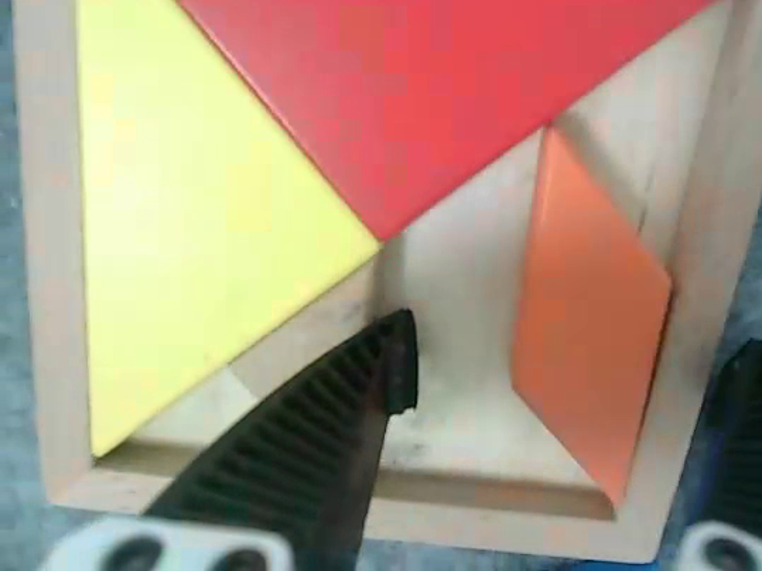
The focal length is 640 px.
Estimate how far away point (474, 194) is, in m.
0.12
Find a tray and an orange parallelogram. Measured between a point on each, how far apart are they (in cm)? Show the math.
Tray: at (749, 133), depth ~ 11.0 cm
Orange parallelogram: at (587, 318), depth ~ 12.0 cm
Gap across the image ~ 4.2 cm
Depth gap = 12.0 - 11.0 = 1.0 cm
Distance = sqrt(gap across the image**2 + depth gap**2) = sqrt(4.2**2 + 1.0**2) = 4.3 cm
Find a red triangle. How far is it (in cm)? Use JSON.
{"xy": [412, 62], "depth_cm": 10.9}
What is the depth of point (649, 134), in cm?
11.7
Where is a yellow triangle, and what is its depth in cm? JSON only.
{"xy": [200, 205], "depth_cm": 11.7}
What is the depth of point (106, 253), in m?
0.12
